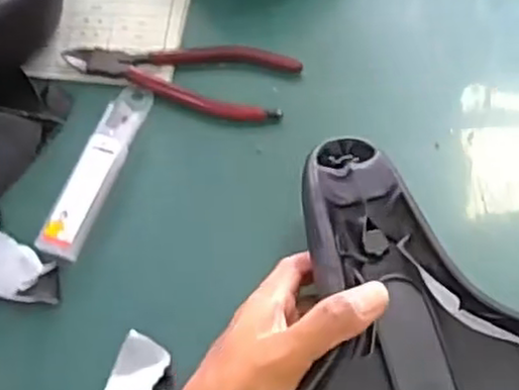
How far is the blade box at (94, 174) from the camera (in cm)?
44.5
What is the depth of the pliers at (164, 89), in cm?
47.7
